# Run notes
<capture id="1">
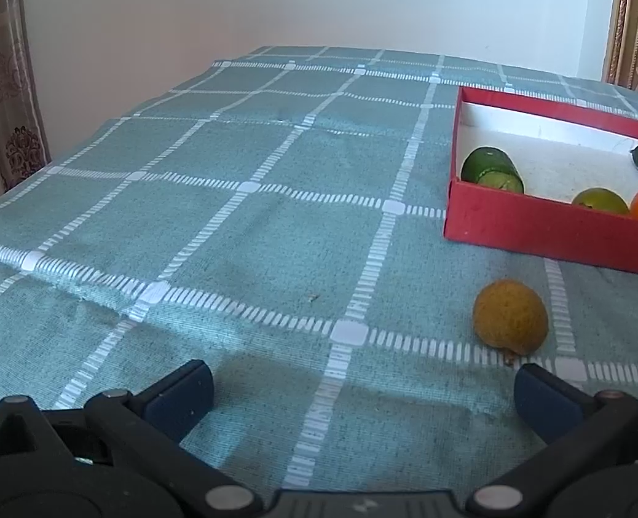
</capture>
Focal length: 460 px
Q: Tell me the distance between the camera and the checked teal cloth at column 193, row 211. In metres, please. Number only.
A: 0.253
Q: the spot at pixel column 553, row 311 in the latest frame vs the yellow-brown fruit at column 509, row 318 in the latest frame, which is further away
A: spot at pixel column 553, row 311 in the latest frame
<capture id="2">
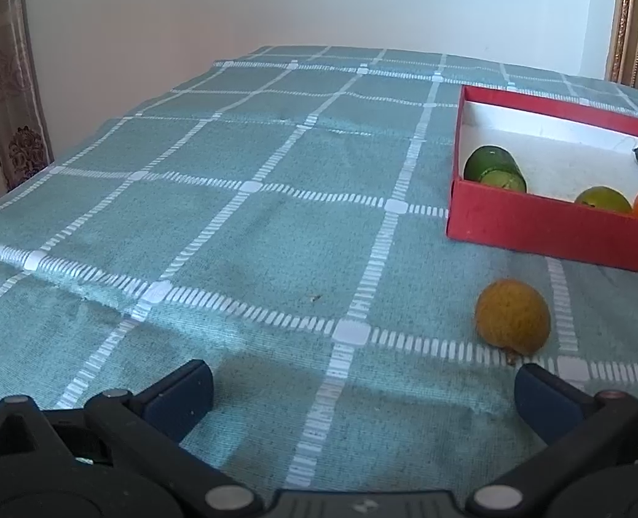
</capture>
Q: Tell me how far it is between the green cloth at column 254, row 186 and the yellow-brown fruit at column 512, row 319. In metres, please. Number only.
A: 0.177
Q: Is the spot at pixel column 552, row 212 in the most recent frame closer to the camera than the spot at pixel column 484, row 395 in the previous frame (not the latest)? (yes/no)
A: no
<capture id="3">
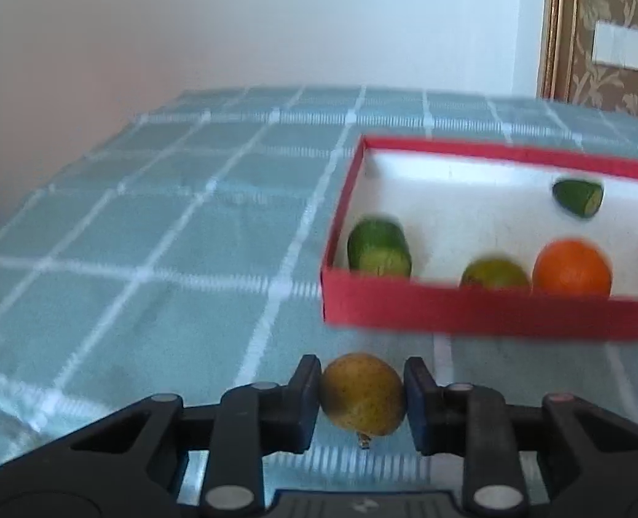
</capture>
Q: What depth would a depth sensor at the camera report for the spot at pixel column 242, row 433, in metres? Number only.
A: 0.083
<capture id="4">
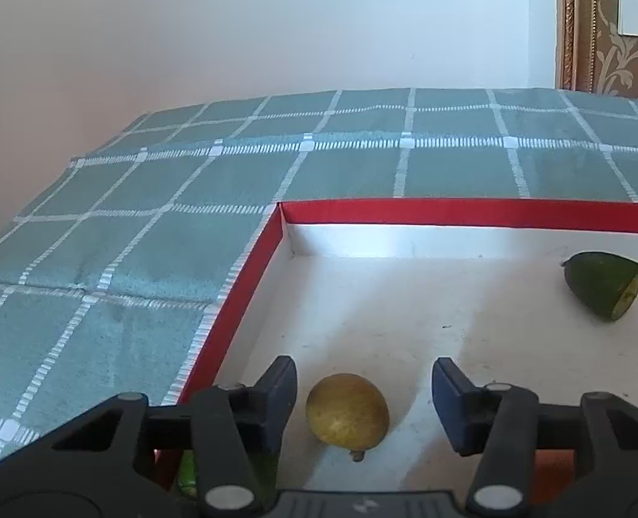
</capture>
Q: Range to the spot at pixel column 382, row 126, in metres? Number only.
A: 0.419
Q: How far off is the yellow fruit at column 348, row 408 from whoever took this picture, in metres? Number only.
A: 0.145
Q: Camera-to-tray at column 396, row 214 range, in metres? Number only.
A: 0.237
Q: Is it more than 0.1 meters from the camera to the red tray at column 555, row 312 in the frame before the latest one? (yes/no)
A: yes
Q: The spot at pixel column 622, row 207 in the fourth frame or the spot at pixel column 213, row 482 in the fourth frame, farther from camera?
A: spot at pixel column 622, row 207 in the fourth frame
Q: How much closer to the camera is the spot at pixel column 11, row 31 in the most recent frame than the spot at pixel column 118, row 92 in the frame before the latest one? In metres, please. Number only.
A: 0.187
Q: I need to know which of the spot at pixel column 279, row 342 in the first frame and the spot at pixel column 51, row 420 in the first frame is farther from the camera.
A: spot at pixel column 279, row 342 in the first frame
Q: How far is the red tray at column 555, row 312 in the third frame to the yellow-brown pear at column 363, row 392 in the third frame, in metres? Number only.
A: 0.111
